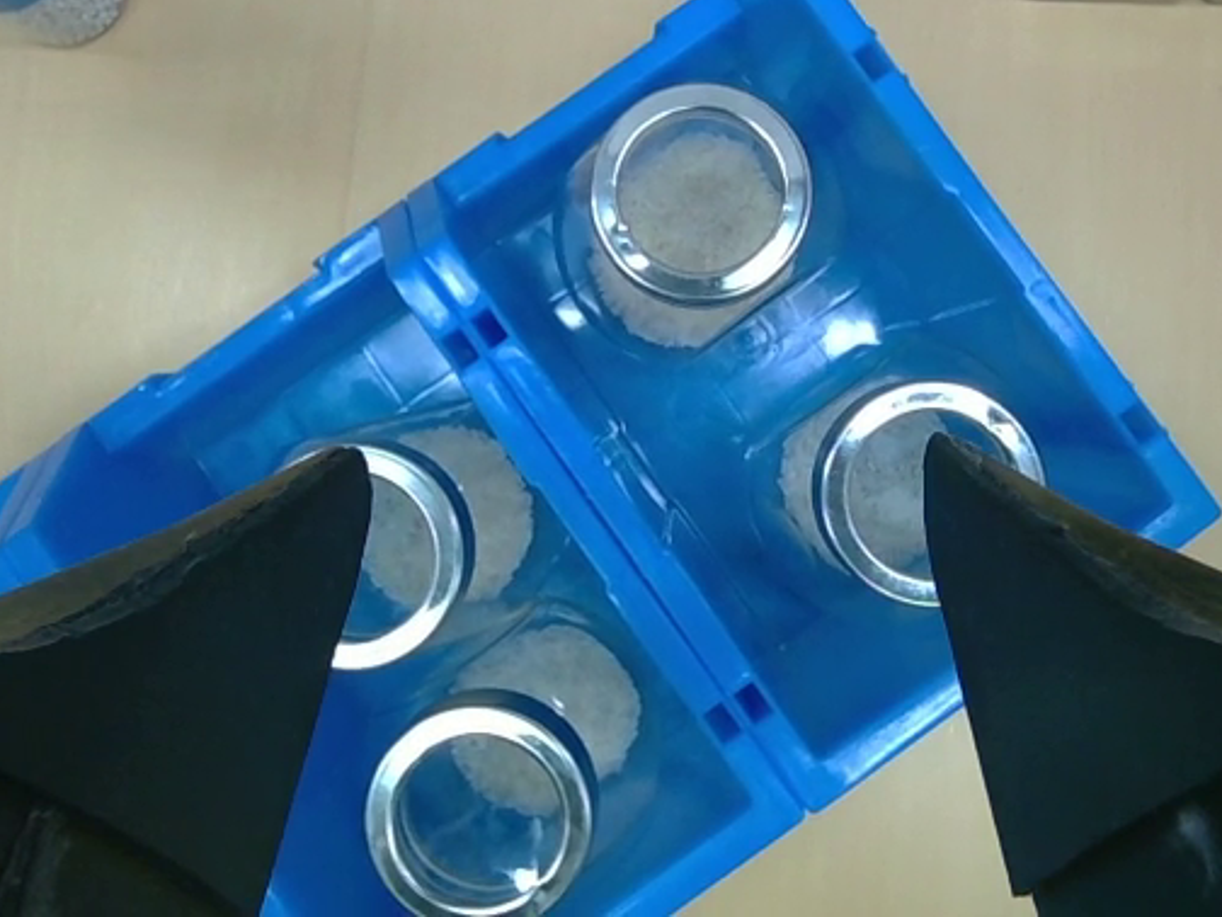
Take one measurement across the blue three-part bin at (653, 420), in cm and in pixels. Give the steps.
Real size ≈ 24.2 cm
Edges: (334, 250), (761, 848)
Apparent size = √((761 − 334)² + (848 − 250)²) = 735 px
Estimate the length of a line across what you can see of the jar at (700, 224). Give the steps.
Real size ≈ 6.8 cm
Edges: (602, 141), (774, 287)
Apparent size = √((774 − 602)² + (287 − 141)²) = 226 px
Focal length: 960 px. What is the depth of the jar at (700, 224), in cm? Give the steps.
Distance = focal length × real size / apparent size = 960 × 6.8 / 226 = 28.9 cm
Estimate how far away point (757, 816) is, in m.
0.276
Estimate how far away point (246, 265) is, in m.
0.398
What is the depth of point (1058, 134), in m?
0.403
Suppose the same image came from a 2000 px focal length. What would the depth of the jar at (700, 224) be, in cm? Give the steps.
Distance = focal length × real size / apparent size = 2000 × 6.8 / 226 = 60.2 cm
